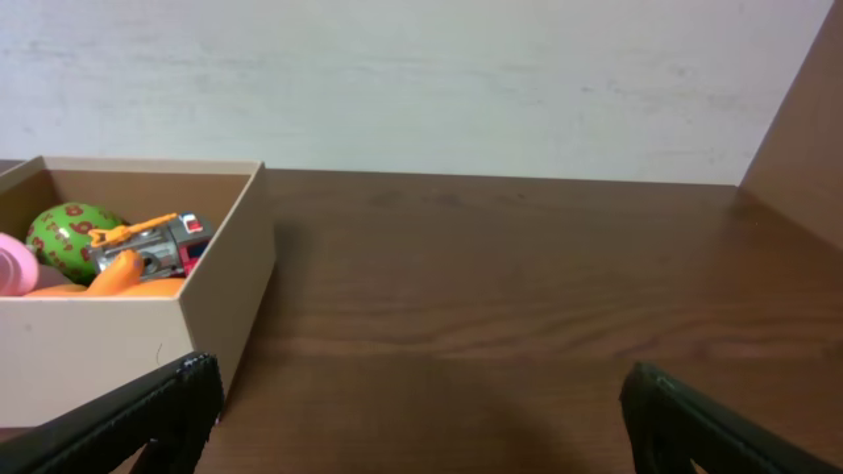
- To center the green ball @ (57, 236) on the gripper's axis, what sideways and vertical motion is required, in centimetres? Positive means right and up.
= [-27.7, -6.4]
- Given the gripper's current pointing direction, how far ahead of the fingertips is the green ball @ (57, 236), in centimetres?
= 22.0
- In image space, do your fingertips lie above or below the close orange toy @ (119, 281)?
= below
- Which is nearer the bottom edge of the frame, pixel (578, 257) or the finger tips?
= the finger tips
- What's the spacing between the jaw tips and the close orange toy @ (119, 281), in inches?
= 10.6
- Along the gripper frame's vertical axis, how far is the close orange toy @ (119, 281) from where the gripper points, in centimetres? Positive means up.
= -7.2
